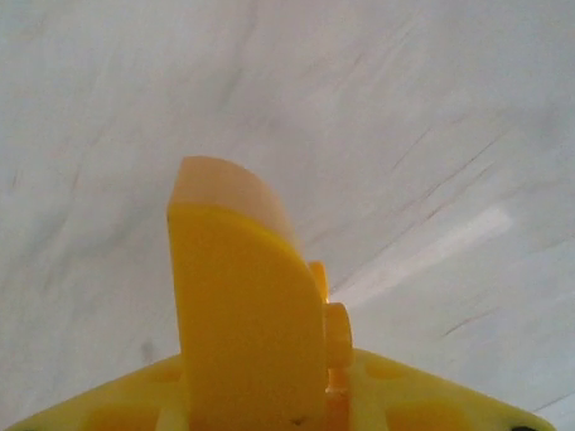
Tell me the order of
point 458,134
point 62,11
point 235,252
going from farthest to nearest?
point 458,134, point 62,11, point 235,252

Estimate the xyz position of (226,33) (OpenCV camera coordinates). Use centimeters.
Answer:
(-1.5, -4.5, 11.9)

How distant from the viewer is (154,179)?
12.5 centimetres

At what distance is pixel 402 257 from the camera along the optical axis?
0.457 feet

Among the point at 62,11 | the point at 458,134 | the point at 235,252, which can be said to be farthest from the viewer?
the point at 458,134

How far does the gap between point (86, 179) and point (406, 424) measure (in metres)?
0.09

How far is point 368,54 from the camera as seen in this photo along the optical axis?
0.412ft

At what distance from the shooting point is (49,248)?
0.12 m

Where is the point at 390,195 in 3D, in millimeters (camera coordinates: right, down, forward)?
(28, -5, 135)

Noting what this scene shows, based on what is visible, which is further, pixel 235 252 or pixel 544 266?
pixel 544 266

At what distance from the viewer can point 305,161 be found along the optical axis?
0.424 ft

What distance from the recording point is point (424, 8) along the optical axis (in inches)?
4.93

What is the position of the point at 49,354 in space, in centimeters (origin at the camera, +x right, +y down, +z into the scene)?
(-6.3, 3.7, 13.1)

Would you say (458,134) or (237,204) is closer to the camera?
(237,204)

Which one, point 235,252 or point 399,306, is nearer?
point 235,252

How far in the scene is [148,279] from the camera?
130 millimetres

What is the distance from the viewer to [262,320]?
65mm

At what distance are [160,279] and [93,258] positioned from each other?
1.8cm

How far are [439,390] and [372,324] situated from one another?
0.07 metres

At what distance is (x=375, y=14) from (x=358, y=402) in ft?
0.31

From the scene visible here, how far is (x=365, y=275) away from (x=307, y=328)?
0.247 ft

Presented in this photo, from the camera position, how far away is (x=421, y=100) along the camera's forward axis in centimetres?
13.0
